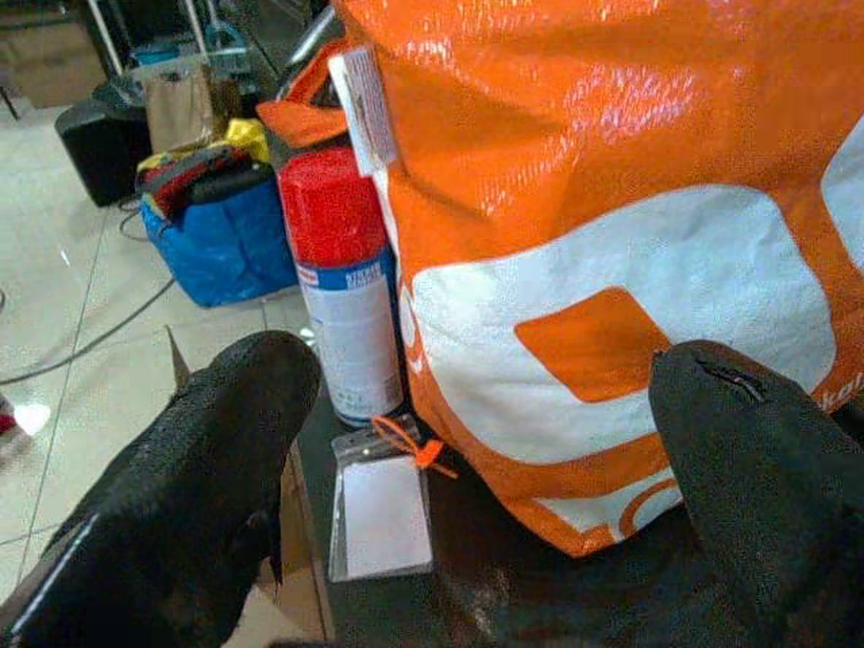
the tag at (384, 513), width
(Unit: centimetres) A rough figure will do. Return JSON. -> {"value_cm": 6}
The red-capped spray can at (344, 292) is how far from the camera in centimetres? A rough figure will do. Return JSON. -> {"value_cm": 34}
